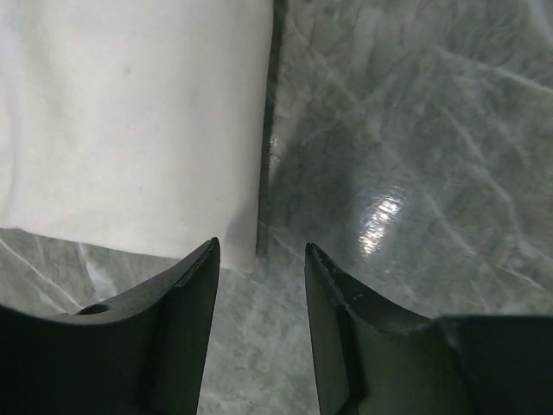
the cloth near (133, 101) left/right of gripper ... left
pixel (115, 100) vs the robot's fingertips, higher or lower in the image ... higher
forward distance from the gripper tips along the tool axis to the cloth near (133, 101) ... 6.5 cm
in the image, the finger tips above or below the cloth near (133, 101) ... below
